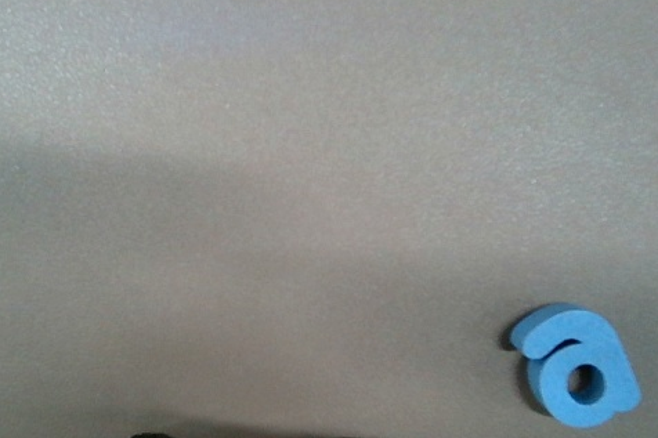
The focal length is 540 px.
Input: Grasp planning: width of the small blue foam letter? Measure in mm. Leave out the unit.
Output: 25
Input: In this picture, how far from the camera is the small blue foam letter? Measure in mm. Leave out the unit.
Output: 137
